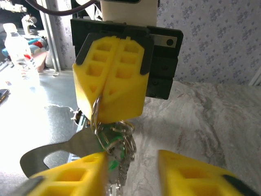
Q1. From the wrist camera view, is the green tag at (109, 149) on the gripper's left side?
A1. yes

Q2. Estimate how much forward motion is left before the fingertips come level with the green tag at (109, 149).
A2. approximately 1.1 cm

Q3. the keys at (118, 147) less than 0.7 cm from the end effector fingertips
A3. no

